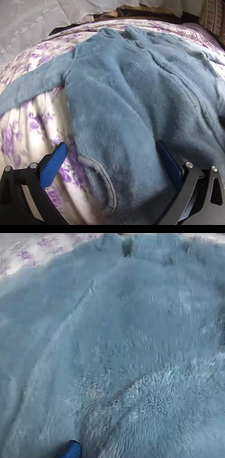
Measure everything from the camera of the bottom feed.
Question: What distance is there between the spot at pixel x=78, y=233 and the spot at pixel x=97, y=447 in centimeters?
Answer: 60.8 cm

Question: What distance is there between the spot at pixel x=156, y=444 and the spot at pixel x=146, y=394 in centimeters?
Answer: 3.2 cm

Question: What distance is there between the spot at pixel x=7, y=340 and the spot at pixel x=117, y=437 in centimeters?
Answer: 16.2 cm

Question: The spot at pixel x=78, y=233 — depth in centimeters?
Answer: 56.5 cm

